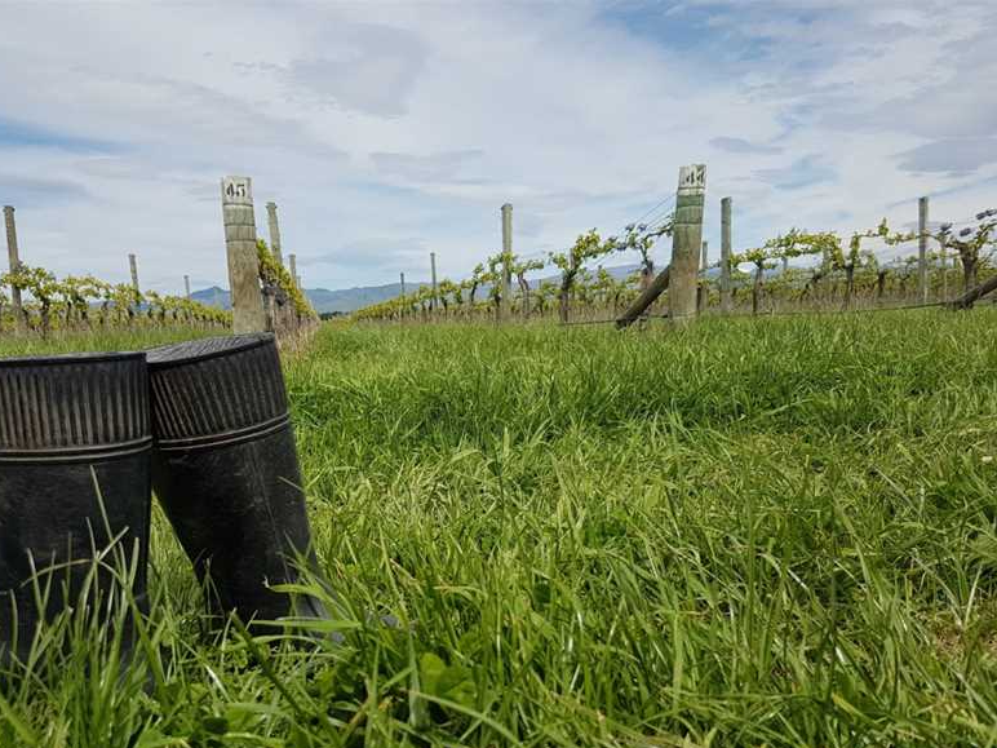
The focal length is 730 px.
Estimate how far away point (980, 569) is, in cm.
67.3
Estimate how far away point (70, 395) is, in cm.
55.6
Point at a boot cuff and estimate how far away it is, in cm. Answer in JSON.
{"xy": [52, 406], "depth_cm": 55.3}
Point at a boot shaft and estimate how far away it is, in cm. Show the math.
Location: (54, 482)
Opposite edges: (23, 655), (60, 355)
Span in pixels = √((60 − 23)² + (655 − 355)²) = 302 px
Physical span ≈ 23.5 cm
Depth = focal length × physical span ÷ span in pixels = 730 × 23.5 ÷ 302 = 56.8 cm
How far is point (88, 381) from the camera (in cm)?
55.7
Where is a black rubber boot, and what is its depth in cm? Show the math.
Location: (234, 477)
Opposite edges: (200, 340), (270, 632)
Span in pixels = √((270 − 200)² + (632 − 340)²) = 300 px
Physical span ≈ 26.2 cm
Depth = focal length × physical span ÷ span in pixels = 730 × 26.2 ÷ 300 = 63.8 cm
